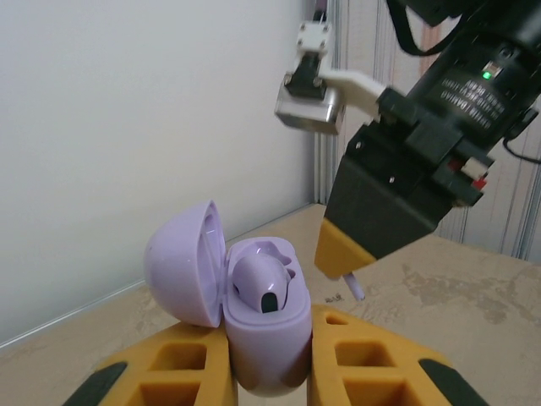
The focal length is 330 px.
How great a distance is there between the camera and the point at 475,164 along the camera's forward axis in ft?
0.481

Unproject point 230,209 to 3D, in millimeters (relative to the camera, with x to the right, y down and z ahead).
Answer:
(-91, 21, 816)

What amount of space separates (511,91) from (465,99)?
0.022 metres

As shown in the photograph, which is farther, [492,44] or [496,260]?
[496,260]

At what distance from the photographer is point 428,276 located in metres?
0.564

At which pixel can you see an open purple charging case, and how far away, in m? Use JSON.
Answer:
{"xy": [266, 338], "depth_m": 0.066}

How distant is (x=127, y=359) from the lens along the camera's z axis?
2.46 inches

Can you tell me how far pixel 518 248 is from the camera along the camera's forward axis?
65.6cm

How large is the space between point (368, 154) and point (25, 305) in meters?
0.623

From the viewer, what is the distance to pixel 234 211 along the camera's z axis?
0.830 metres

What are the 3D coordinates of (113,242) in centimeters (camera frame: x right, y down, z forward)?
(-29.4, 7.9, 62.8)

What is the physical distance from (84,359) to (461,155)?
485mm

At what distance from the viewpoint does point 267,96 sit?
2.671 ft

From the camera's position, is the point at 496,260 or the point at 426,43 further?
the point at 426,43

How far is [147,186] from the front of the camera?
649 millimetres

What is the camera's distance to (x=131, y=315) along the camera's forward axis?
50.3 centimetres

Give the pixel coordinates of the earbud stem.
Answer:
(356,286)

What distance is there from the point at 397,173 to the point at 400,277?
0.450 metres
